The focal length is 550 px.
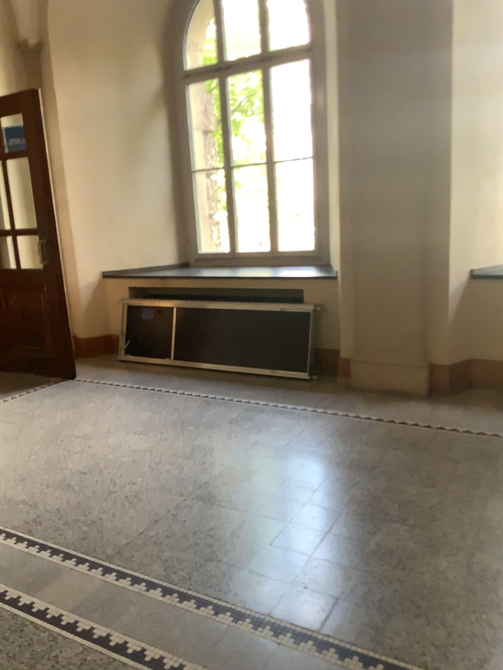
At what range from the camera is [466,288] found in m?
4.30

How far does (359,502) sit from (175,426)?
1598mm

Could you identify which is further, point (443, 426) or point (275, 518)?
point (443, 426)

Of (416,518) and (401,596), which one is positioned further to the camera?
(416,518)

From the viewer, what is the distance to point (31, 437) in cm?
394

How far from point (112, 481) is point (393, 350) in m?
2.39

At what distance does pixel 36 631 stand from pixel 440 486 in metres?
1.98

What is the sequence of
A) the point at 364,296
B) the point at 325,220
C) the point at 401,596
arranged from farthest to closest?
the point at 325,220
the point at 364,296
the point at 401,596

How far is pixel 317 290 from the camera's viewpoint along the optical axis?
495cm

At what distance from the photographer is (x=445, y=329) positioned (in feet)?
14.2

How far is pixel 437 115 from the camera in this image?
3967 millimetres

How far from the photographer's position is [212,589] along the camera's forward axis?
7.11 ft

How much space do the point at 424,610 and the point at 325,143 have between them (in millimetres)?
3537

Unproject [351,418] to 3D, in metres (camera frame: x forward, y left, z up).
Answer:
(3.92, -0.72, -0.65)

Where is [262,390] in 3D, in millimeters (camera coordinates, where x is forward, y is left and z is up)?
(4648, -98, -526)

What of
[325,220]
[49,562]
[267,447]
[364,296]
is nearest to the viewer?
[49,562]

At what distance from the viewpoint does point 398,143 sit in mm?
4059

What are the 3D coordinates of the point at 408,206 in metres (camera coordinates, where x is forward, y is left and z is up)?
(4.13, -1.19, 0.91)

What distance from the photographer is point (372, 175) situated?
13.8ft

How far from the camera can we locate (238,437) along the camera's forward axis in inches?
145

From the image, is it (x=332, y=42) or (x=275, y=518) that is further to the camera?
(x=332, y=42)

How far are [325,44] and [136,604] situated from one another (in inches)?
158

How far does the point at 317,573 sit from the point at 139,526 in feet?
2.99
